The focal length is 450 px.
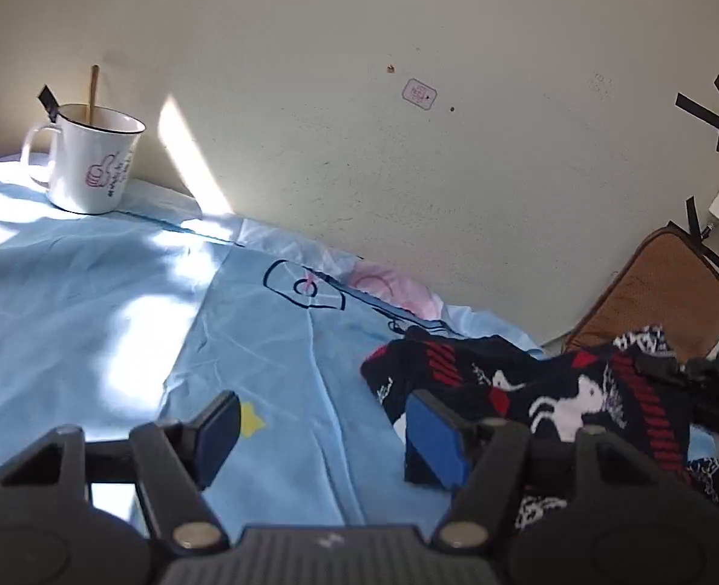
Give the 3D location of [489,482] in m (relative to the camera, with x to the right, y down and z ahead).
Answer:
(0.024, 0.035, 0.075)

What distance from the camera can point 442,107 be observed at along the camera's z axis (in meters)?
0.439

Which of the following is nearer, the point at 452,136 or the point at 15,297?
the point at 15,297

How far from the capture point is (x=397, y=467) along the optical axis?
10.75 inches

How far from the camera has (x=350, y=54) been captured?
0.403 metres

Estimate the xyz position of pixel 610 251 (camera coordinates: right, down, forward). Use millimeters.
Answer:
(345, -56, 549)

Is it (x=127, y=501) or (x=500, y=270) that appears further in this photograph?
(x=500, y=270)

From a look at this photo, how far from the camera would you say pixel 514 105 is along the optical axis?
17.45 inches

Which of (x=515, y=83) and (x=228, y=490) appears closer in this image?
(x=228, y=490)

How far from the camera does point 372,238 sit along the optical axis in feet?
1.668

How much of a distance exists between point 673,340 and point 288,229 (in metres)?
0.638

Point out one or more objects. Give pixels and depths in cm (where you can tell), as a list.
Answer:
- small dark navy knit garment [549, 395]
- brown cushion [658, 297]: 57.1 cm
- light blue sheet [89, 303]: 25.9 cm
- white mug [92, 164]: 33.1 cm

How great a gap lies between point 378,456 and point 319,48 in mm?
369

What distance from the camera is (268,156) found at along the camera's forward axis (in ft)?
1.472

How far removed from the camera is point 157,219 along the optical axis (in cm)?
40.1

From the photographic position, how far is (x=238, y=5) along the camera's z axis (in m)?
0.363

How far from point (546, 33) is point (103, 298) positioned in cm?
49.3

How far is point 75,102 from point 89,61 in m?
0.048
